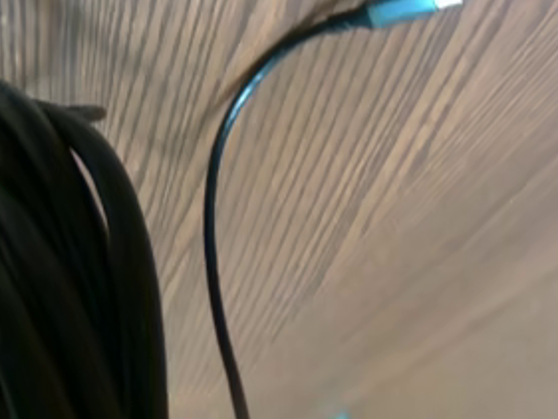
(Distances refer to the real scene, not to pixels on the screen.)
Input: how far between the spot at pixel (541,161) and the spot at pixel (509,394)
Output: It comes to 14.9 inches.
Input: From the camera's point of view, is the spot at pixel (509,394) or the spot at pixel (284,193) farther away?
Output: The spot at pixel (509,394) is further away.
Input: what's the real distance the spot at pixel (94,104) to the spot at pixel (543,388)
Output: The distance is about 22.8 inches.
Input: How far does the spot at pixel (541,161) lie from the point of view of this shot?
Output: Close to 16.5 inches.
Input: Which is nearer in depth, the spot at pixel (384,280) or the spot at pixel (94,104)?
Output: The spot at pixel (94,104), I think.
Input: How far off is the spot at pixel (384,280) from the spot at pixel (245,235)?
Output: The distance is about 7.1 inches.
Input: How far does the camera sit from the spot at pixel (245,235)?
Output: Roughly 15.1 inches from the viewpoint.
